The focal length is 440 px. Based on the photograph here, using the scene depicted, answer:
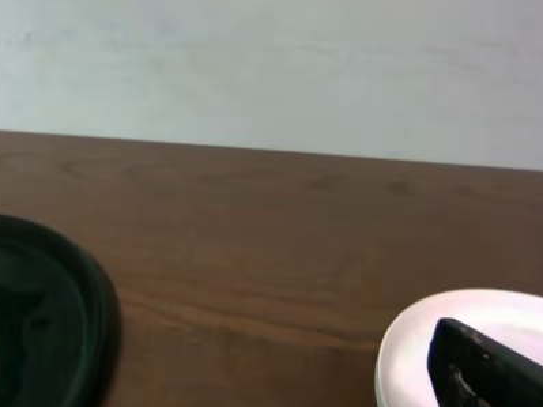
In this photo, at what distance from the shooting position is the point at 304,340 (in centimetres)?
32.5

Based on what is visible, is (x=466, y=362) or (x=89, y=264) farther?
(x=89, y=264)

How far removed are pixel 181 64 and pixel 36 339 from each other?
39.4 centimetres

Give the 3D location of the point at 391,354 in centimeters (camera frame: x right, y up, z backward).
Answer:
(7.1, -9.1, -28.1)

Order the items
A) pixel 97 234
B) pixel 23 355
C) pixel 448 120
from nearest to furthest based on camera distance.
1. pixel 23 355
2. pixel 97 234
3. pixel 448 120

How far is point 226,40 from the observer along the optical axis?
0.548 m

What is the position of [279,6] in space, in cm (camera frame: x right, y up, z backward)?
(0.8, 23.3, -52.4)

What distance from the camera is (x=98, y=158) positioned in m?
0.568

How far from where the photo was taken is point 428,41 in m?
0.530

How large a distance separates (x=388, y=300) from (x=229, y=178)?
0.242 metres

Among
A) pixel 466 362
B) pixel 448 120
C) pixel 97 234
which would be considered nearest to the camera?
pixel 466 362

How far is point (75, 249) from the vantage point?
37.2 cm

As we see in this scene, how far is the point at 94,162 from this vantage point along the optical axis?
21.88 inches

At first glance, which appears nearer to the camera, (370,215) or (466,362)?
(466,362)

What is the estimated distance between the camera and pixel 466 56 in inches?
21.04

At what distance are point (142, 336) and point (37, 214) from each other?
0.220 metres

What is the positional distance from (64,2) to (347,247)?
47.3cm

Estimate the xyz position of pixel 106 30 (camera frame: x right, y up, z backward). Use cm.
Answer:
(-21.8, 23.0, -55.6)

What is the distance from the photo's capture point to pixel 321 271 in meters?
0.393

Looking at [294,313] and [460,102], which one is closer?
[294,313]

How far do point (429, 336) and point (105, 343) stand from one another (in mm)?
215

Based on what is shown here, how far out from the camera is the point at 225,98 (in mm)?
585

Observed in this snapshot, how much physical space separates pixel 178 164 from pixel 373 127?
25.2cm
